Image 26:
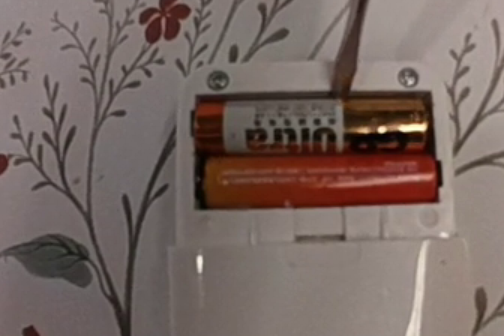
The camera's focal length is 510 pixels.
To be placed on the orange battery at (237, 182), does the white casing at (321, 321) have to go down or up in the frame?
up
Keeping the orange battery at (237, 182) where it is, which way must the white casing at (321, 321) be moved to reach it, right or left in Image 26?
left
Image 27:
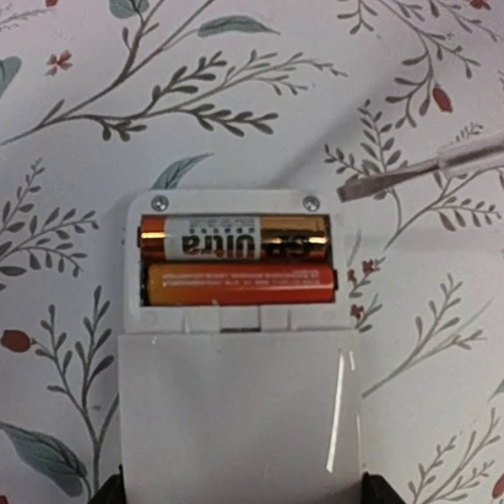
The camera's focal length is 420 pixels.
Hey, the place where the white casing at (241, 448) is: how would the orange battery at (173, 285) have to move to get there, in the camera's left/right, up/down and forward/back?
15 millimeters right, then 35 millimeters down, then 7 millimeters back
